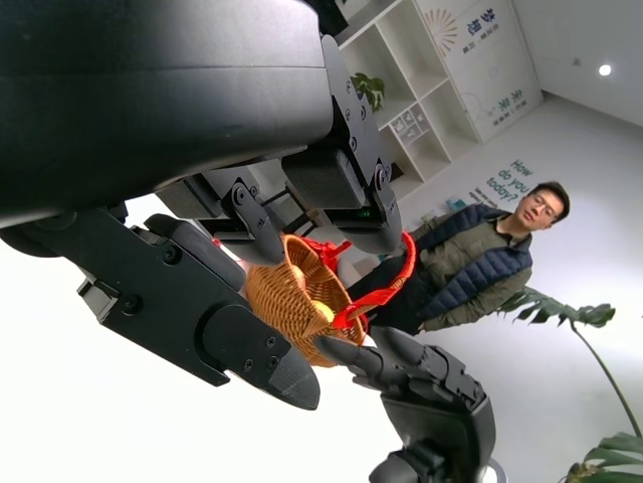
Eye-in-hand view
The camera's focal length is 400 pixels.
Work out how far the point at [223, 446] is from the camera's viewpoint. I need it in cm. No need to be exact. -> I'd say 33 cm.
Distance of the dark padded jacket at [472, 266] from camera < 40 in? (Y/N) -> N.
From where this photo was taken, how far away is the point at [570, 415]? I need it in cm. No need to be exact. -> The camera is 231 cm from the point at [570, 415].
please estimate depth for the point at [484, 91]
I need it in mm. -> Roughly 3752 mm.
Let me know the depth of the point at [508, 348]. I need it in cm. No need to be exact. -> About 271 cm.
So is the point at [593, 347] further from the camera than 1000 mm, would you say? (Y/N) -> Y.
